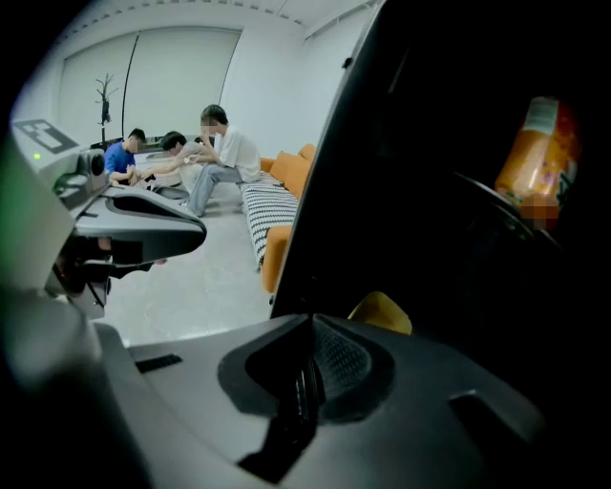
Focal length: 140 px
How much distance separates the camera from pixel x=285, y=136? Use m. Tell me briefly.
The camera sees pixel x=285, y=136 at a depth of 1.744 m.
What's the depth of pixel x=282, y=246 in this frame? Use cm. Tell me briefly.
From where the picture was taken, pixel x=282, y=246 is about 54.5 cm away.
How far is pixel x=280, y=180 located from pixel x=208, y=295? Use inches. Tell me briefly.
distance from pixel x=280, y=180 to pixel x=208, y=295 is roughly 52.0 in
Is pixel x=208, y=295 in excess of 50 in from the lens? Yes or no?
No
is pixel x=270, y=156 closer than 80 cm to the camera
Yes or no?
No
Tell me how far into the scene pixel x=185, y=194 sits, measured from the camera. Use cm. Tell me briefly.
Looking through the camera, pixel x=185, y=194 is about 128.8 cm away.
